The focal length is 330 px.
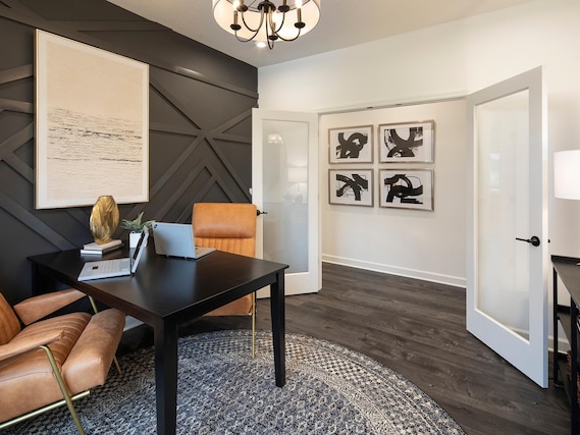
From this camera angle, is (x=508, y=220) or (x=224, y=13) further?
(x=508, y=220)

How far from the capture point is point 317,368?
90.5 inches

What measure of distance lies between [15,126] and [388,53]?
3254 millimetres

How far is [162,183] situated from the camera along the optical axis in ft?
10.3

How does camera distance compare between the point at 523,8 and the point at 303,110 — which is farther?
the point at 303,110

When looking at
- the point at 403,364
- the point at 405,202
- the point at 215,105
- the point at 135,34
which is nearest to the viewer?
the point at 403,364

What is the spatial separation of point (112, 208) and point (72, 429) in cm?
143

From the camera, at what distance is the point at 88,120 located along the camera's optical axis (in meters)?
2.52

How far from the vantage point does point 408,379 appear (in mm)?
2199

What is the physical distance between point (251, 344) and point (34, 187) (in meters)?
1.93

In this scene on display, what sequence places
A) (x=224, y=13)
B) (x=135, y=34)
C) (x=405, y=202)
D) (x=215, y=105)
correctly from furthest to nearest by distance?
1. (x=405, y=202)
2. (x=215, y=105)
3. (x=135, y=34)
4. (x=224, y=13)

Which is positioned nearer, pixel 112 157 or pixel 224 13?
pixel 224 13

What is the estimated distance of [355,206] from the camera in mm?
4989

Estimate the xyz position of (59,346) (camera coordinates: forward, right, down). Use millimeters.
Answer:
(1631, -1147, 644)

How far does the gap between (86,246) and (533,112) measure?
3.15 meters

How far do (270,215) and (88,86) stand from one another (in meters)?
2.14

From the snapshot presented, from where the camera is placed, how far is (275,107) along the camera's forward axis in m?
4.16

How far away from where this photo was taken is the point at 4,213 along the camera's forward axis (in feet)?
7.02

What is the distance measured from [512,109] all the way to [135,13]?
3.14m

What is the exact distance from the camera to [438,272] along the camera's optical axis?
14.2 ft

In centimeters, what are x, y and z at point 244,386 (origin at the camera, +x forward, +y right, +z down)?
(209, -29, 106)

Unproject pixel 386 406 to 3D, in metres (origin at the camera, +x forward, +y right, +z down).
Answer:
(1.93, 0.55, 1.08)

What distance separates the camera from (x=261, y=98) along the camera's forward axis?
14.0 feet
